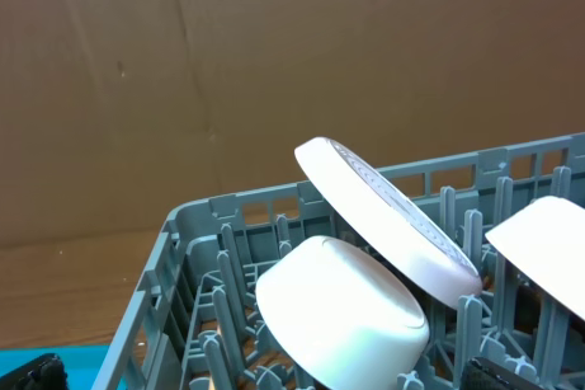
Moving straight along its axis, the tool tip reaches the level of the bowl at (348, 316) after 11 cm.
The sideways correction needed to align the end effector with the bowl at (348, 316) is 5 cm right.
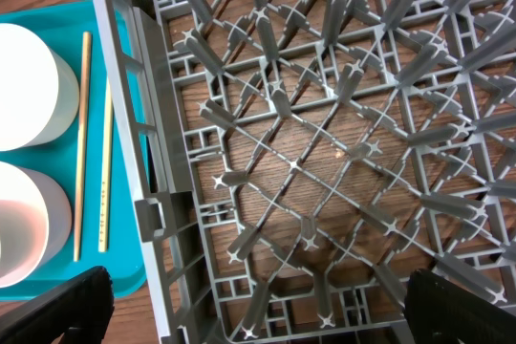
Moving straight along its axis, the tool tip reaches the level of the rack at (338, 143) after 19 cm.
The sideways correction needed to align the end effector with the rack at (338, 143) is 7 cm right.
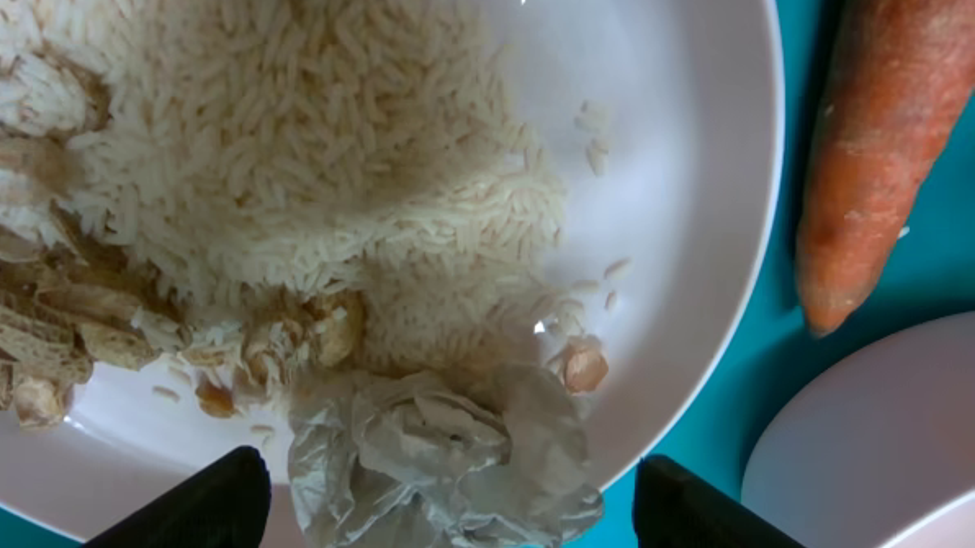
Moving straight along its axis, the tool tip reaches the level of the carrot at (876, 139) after 2 cm.
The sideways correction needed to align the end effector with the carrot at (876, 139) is 7 cm right.
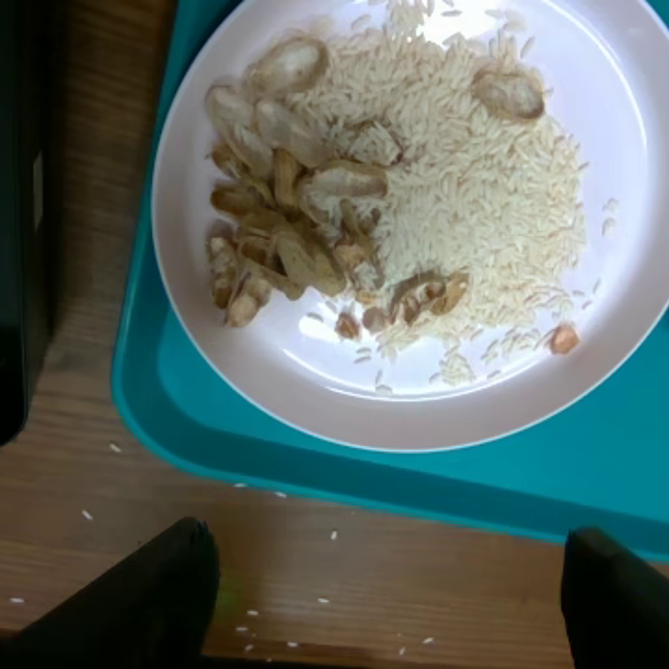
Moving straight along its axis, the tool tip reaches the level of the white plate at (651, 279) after 14 cm.
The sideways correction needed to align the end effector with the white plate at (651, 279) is 10 cm right.
